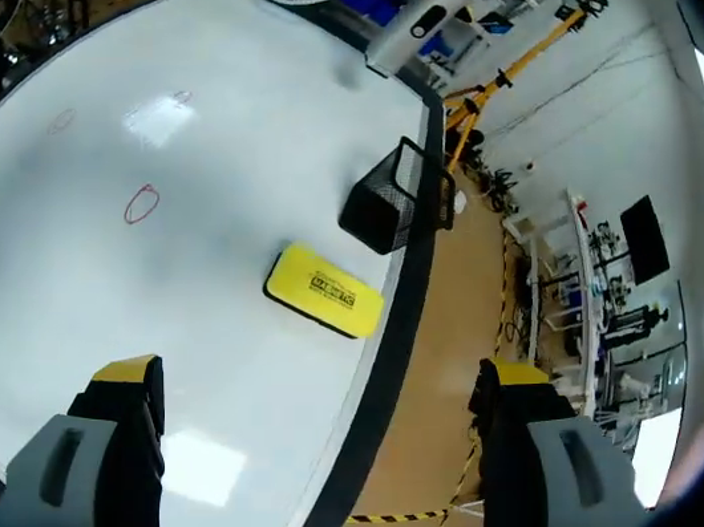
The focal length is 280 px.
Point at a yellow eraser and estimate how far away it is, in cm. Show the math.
Position in the image: (304, 282)
Edges: (313, 318), (339, 270)
Span in the image = √((339 - 313)² + (318 - 270)²) = 55 px
Physical span ≈ 4.9 cm
Depth = focal length × physical span / span in the image = 280 × 4.9 / 55 = 24.9 cm
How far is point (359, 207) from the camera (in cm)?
32.0
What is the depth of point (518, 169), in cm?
217.6
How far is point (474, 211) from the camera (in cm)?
194.5
